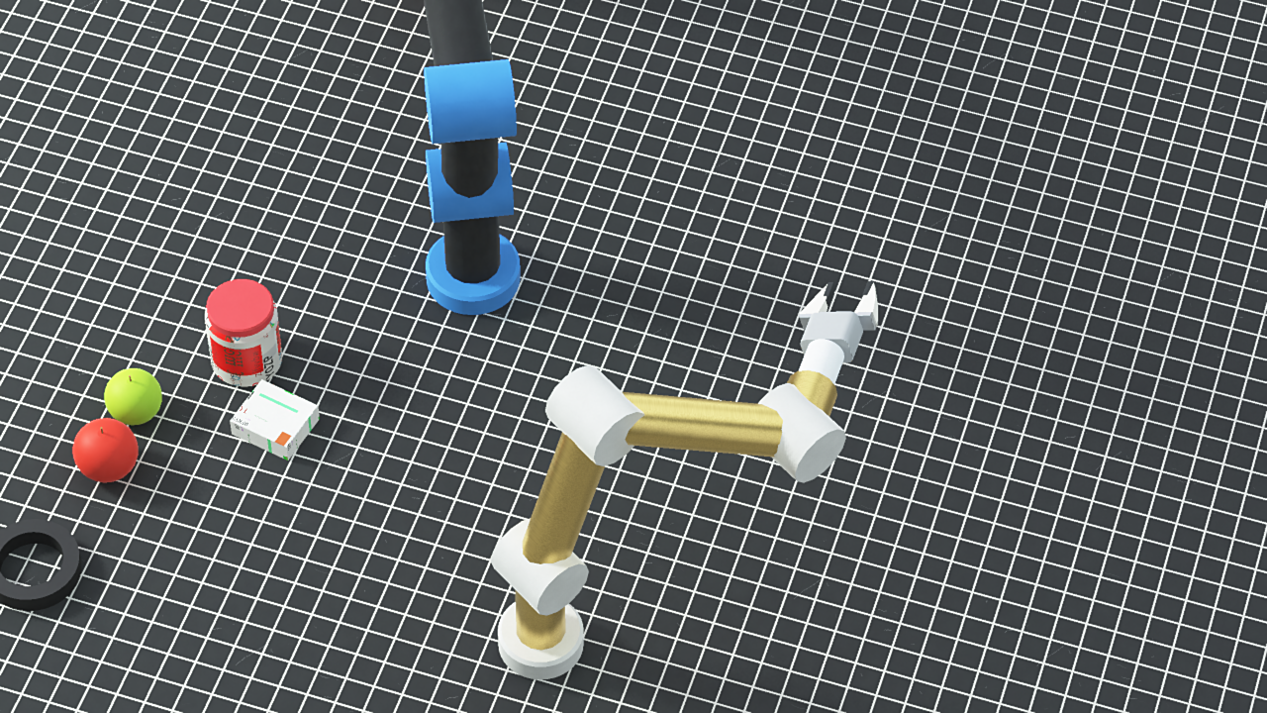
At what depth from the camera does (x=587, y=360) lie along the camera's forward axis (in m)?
4.228

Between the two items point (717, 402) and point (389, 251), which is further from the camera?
point (389, 251)

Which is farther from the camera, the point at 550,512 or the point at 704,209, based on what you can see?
the point at 704,209

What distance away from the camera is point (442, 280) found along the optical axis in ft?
13.965

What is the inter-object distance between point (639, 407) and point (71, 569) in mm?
752

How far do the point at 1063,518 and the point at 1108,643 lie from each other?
178 mm

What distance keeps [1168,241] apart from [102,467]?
136.0 cm

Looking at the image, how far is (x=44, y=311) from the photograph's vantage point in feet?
13.989

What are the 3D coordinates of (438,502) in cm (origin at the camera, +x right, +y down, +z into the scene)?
(-23.2, 17.3, 409.9)

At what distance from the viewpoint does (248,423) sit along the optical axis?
413.0 centimetres

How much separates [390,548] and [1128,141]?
3.687ft

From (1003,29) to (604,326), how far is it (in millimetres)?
726

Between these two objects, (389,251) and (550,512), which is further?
(389,251)

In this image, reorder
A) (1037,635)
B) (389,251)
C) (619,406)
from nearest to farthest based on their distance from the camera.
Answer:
(619,406), (1037,635), (389,251)

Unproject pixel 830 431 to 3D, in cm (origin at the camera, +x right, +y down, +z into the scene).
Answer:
(21.3, 8.1, 372.5)

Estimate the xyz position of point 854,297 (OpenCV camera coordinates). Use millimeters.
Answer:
(275, -73, 4293)

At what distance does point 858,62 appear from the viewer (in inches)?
178.32

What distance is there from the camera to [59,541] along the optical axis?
13.221 feet

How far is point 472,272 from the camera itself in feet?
13.901

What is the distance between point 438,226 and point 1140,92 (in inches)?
36.92

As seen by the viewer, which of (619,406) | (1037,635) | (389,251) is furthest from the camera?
(389,251)

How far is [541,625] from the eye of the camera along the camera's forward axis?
3.894m

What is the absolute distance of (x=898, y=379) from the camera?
4.217m
